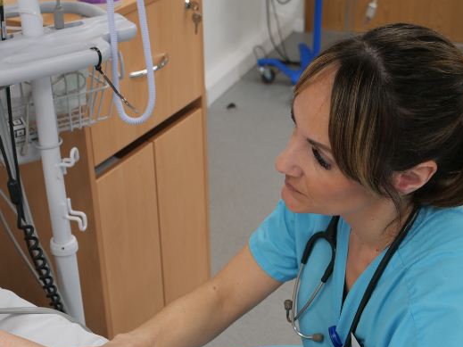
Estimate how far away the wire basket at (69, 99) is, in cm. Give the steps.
Opposite edges: (12, 117), (111, 96)
Real span: about 21.0 cm
Apparent span = sqrt((111 - 12)^2 + (117 - 96)^2) = 101 px
Focal length: about 630 px
Depth = focal length * real span / apparent span = 630 * 21.0 / 101 = 131.0 cm
